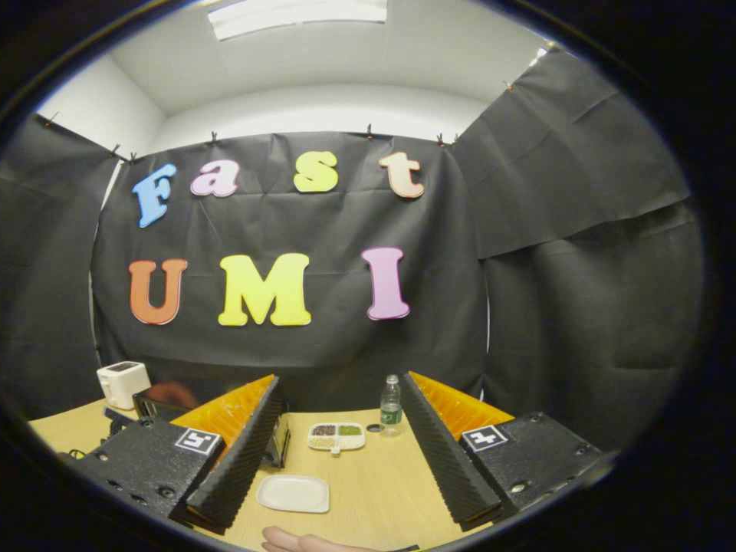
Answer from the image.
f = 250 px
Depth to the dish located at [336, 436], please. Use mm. About 577 millimetres
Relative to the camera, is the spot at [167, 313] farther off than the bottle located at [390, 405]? Yes
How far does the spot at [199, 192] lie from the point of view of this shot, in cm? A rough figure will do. About 84 centimetres
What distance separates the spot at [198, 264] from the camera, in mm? About 807 millimetres
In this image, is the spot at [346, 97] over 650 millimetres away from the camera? Yes
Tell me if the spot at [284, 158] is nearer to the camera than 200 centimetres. Yes
